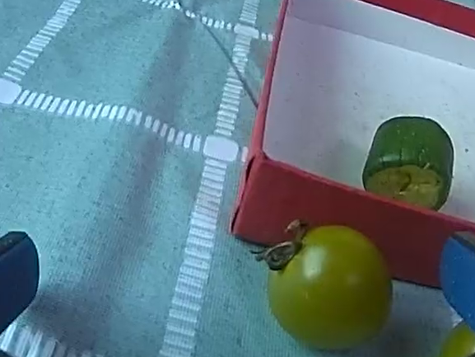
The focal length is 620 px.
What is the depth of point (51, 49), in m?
0.261
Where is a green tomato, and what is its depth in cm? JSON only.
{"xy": [329, 297], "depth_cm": 15.3}
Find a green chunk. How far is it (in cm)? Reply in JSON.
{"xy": [412, 156], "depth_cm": 20.7}
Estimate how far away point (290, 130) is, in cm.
24.9
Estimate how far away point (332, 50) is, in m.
0.320
